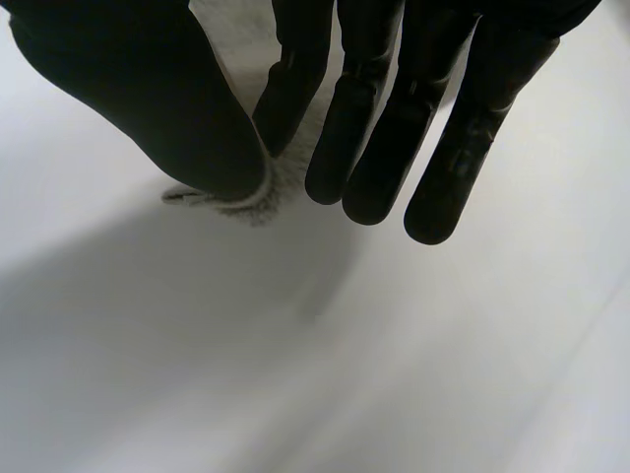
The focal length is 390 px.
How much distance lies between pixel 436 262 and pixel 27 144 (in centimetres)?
23.7

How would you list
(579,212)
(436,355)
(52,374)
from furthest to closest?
(579,212)
(436,355)
(52,374)

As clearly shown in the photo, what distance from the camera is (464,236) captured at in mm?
270

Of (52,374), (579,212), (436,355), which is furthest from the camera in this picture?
(579,212)

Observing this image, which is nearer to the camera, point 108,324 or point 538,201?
point 108,324

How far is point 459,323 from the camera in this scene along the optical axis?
254mm

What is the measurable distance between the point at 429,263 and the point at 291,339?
0.11 metres

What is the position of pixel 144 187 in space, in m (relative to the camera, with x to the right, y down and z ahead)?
(-0.084, -0.023, 0.195)

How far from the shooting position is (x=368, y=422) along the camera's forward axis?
21.6 centimetres

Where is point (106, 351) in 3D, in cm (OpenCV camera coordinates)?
(-9.4, 5.4, 17.8)

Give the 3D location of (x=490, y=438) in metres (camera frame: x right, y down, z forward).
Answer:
(0.116, 0.132, 0.248)

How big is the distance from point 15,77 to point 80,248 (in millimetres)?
87

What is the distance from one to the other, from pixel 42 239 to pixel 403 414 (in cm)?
21.0

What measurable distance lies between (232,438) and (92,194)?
0.14m

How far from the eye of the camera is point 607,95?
0.41 meters

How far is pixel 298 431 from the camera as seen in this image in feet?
0.66

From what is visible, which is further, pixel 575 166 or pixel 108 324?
pixel 575 166

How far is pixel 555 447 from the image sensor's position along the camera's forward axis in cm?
26.8

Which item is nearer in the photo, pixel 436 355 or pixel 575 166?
pixel 436 355

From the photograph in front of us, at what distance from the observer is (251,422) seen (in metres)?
0.19

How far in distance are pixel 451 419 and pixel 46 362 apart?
22.2 centimetres

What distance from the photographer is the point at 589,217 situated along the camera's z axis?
33.6 centimetres

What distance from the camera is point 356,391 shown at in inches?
8.49
